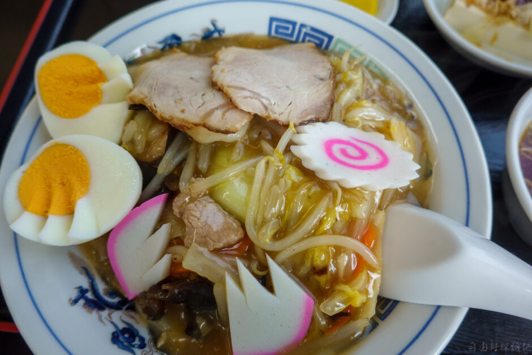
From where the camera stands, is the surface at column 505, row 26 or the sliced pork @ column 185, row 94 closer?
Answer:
sliced pork @ column 185, row 94
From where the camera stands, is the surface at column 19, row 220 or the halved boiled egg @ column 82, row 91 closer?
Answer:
surface at column 19, row 220
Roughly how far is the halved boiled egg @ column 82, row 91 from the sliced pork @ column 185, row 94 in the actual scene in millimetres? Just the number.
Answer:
44
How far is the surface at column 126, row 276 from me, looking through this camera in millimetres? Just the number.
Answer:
152
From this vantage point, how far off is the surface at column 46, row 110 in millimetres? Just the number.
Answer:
162
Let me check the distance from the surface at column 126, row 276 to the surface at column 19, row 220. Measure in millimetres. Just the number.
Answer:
44
